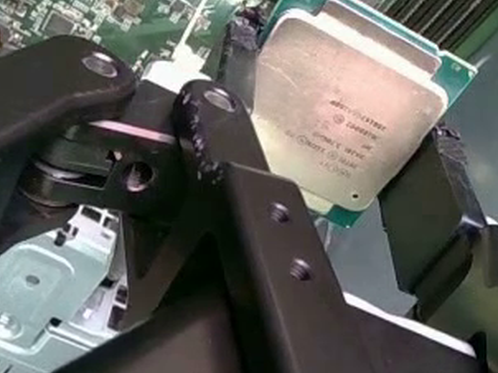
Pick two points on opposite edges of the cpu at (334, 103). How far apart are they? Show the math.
True size ≈ 4.3 cm
Endpoints: (256, 57), (414, 150)
Size in the image = √((414 - 256)² + (150 - 57)²) = 183 px
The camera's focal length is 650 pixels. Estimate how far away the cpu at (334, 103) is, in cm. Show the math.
Distance = focal length × true size / size in the image = 650 × 4.3 / 183 = 15.3 cm
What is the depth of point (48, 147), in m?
0.10
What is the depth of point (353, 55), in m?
0.14
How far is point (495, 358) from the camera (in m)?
0.09
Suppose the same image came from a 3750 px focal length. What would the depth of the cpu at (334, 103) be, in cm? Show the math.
Distance = focal length × true size / size in the image = 3750 × 4.3 / 183 = 88.1 cm
